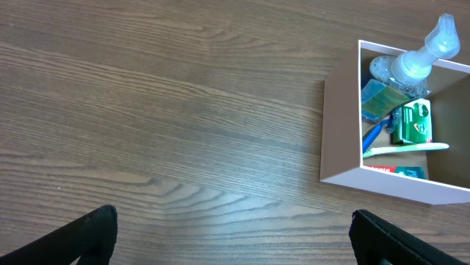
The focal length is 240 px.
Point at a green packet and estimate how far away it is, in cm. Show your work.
Location: (412, 128)
Edge pixels: (395, 122), (430, 120)
Size in the image = √((430 - 395)² + (122 - 120)²) = 35 px
Real size ≈ 5.8 cm
Distance = focal length · real size / size in the image = 240 · 5.8 / 35 = 39.8 cm
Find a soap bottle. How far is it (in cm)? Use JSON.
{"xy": [393, 82], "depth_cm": 30.9}
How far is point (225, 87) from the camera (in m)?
0.394
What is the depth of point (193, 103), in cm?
37.7
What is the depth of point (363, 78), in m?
0.341
